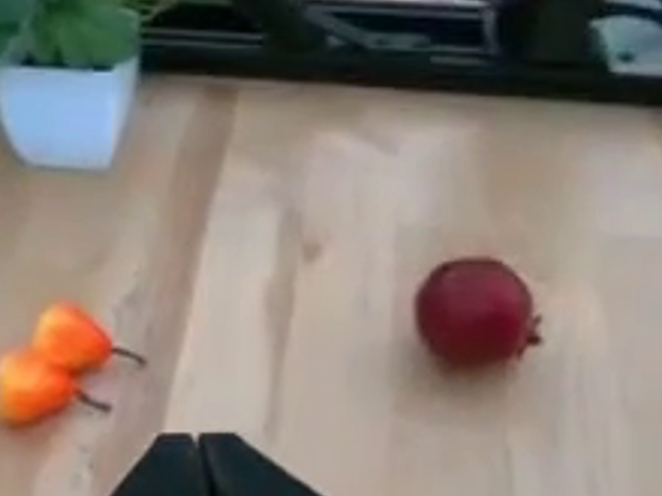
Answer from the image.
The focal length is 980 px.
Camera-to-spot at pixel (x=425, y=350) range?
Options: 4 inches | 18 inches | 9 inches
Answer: 18 inches
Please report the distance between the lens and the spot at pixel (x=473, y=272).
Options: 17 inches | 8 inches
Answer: 17 inches
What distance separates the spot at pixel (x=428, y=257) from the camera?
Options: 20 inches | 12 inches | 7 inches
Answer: 20 inches
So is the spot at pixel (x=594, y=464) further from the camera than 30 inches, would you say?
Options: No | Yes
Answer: No
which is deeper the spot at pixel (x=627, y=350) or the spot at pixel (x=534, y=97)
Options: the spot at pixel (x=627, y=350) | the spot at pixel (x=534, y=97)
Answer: the spot at pixel (x=534, y=97)
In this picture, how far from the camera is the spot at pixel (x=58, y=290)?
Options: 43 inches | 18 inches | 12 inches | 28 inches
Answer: 18 inches
